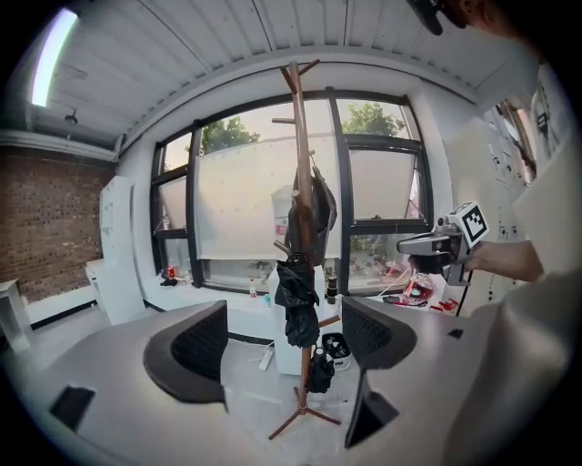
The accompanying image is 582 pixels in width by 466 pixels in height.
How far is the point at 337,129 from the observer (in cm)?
107.2

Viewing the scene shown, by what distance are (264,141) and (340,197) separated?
0.978 metres

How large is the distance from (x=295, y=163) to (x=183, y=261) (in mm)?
1904

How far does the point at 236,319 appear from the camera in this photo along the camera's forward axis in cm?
114.2

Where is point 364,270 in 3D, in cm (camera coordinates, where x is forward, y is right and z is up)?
(133.5, 80.3, -40.1)

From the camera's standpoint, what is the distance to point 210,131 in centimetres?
139.2

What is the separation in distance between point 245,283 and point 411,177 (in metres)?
2.219

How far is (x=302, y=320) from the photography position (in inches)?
10.75

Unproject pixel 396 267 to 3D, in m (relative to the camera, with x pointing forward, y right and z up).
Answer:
(1.297, 1.205, -0.382)

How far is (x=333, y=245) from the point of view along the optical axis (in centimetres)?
126.0

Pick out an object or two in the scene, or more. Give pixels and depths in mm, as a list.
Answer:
- grey garment (317, 206): 342 mm

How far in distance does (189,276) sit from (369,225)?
84.10 inches

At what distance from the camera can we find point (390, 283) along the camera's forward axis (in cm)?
131.6

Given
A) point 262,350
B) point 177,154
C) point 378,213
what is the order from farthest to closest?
point 177,154, point 378,213, point 262,350

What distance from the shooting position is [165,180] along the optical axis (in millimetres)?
1505

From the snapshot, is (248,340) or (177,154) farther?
(177,154)

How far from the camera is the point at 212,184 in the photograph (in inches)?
55.66

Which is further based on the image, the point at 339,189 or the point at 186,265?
the point at 186,265
